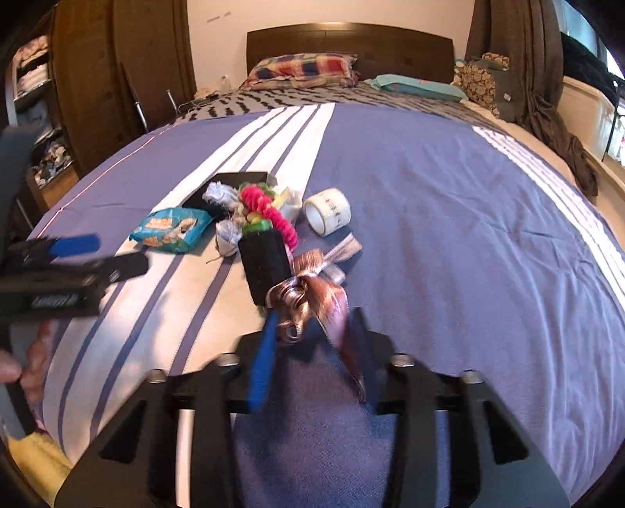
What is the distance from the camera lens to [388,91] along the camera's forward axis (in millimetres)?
1003

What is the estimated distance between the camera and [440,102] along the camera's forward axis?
0.933 meters

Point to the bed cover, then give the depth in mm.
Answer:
[430, 215], 210 mm

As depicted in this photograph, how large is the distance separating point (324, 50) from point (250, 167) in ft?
4.958

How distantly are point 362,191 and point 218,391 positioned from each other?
0.755 ft

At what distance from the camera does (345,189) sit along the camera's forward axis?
0.817 ft

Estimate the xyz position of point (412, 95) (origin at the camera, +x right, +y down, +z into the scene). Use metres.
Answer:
(0.537, -0.867, 0.996)

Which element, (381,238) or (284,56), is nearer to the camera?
(381,238)

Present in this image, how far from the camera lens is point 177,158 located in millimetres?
401

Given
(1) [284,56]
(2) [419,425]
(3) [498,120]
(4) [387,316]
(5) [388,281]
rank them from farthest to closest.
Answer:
(1) [284,56] → (3) [498,120] → (5) [388,281] → (4) [387,316] → (2) [419,425]

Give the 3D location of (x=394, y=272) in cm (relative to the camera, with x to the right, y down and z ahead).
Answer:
(5.8, 1.0, 16.4)

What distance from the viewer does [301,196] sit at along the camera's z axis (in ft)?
0.799

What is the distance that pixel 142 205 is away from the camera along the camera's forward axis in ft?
0.900

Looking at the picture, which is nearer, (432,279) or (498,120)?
(432,279)

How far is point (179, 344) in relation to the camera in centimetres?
13.1

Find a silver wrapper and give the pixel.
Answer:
[346, 246]

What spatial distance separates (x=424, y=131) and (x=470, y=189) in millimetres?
263

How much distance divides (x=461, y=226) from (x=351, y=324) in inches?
6.57

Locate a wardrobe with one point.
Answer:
(117, 78)

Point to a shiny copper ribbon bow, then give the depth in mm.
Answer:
(313, 299), 117 mm

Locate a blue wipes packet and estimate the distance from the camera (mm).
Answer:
(172, 229), 198 mm

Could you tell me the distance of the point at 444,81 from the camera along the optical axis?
43.95 inches
